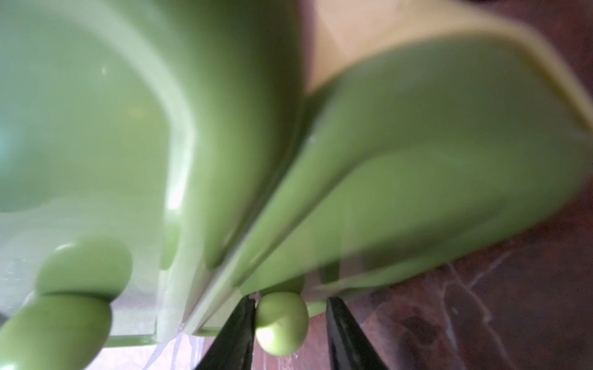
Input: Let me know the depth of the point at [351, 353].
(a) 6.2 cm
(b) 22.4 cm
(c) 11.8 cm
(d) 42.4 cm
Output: a
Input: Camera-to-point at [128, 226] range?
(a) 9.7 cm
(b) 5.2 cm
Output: b
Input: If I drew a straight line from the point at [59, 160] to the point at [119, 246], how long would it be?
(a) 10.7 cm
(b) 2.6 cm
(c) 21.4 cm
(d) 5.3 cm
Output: b
